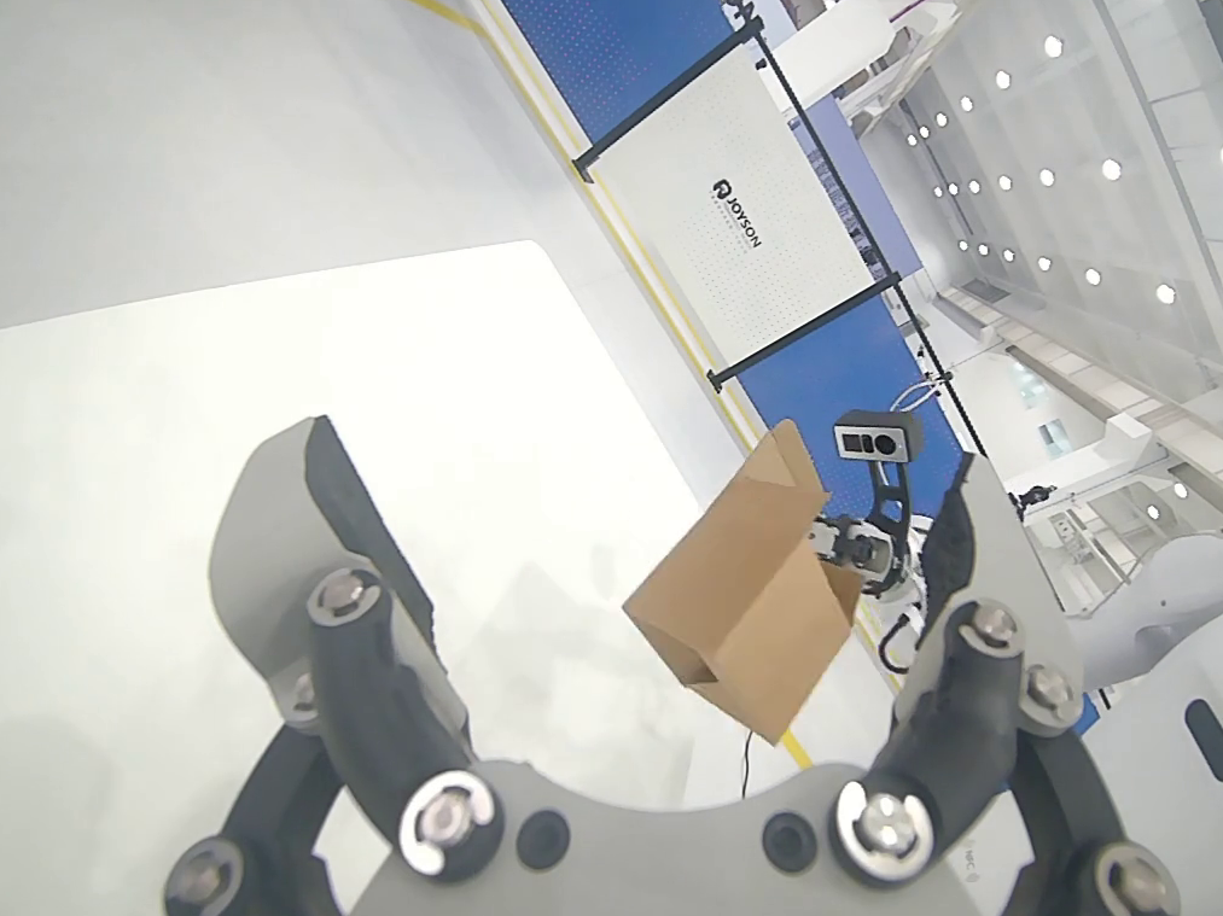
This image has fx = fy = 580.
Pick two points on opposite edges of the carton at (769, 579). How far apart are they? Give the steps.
Real size: about 10.8 cm
Opposite edges: (699, 521), (843, 642)
Size in the image = sqrt((843 - 699)^2 + (642 - 521)^2) = 188 px
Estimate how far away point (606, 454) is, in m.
0.747
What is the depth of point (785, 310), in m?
3.216
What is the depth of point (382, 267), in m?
0.531
